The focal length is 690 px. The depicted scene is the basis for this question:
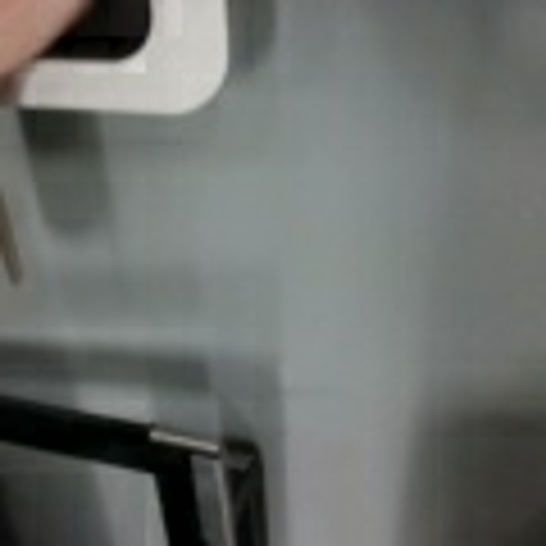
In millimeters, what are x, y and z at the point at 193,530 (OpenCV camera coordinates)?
(-41, 95, 280)

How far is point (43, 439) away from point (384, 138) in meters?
0.18

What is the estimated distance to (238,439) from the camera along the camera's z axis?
321 millimetres

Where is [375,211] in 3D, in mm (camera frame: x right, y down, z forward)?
(29, -30, 245)

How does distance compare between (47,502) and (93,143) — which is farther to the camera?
(47,502)

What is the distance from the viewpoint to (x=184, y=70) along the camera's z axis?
0.645 ft

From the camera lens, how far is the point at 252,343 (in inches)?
11.40

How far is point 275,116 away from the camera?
0.764ft

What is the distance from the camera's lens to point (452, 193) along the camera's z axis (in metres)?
0.23

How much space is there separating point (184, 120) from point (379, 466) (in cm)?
17.5

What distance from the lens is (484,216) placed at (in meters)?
0.24

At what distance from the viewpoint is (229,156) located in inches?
9.61

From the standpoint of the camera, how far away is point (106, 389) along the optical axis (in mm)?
318

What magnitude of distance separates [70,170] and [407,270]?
0.13 meters

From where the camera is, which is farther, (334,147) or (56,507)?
(56,507)

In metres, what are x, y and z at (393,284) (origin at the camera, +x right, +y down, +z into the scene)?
(0.037, -0.004, 0.261)

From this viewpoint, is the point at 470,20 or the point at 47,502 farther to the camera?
the point at 47,502

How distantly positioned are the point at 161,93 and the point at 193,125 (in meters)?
0.04

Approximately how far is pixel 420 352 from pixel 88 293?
5.50 inches

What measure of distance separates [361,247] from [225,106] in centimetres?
7.0

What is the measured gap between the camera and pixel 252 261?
267mm
